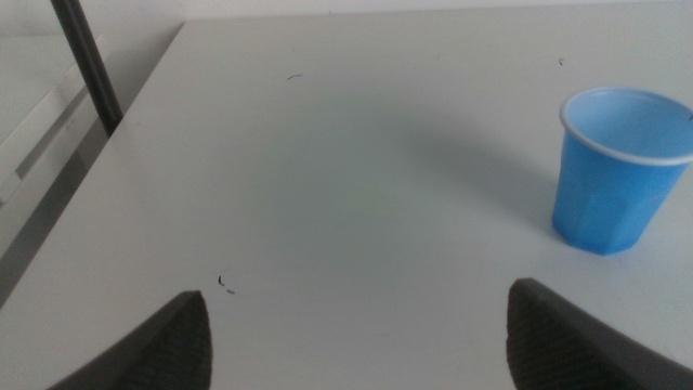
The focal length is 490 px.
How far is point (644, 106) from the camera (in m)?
0.272
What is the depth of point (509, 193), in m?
0.333
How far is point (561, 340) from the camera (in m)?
0.091
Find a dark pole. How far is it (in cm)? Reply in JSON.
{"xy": [88, 60], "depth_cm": 39.2}
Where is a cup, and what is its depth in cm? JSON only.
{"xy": [622, 168], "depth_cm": 24.1}
